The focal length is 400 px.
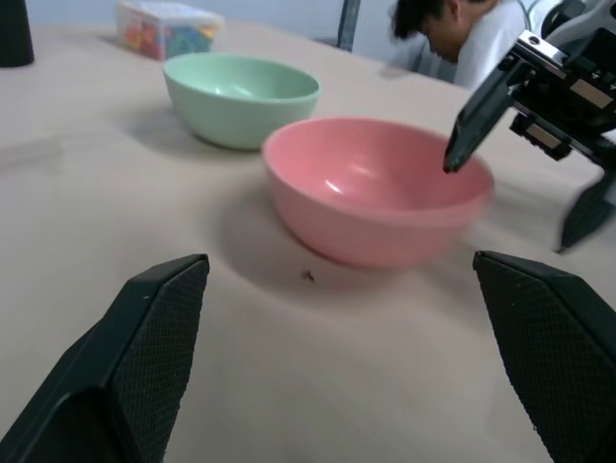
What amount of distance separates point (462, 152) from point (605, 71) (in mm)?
70

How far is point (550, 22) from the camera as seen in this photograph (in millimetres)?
250

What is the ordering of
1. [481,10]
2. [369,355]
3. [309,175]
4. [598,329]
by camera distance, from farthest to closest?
1. [481,10]
2. [309,175]
3. [369,355]
4. [598,329]

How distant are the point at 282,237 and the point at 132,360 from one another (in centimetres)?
18.8

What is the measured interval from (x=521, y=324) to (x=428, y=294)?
0.143m

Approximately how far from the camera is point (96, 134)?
0.332 m

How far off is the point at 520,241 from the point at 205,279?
24.3cm

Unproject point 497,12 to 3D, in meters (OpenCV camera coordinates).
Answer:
(0.427, -0.493, 0.883)

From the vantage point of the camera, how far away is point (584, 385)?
0.207ft

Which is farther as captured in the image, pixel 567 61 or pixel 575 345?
pixel 567 61

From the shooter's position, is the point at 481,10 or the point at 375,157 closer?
the point at 375,157

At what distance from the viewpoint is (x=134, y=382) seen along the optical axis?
0.061 metres

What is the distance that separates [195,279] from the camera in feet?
0.305

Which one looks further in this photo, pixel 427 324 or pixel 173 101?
pixel 173 101

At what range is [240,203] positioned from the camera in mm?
274

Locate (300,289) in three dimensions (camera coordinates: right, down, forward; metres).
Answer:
(-0.004, 0.032, 0.213)

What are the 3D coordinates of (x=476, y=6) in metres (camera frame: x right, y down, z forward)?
(0.387, -0.517, 0.901)

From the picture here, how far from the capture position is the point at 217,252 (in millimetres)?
228

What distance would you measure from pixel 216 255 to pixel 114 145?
166 millimetres

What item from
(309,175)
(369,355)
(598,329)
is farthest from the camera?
(309,175)

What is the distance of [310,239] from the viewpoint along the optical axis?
0.216m

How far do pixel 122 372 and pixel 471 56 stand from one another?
100.7cm

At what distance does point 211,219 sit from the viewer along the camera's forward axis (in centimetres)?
25.5
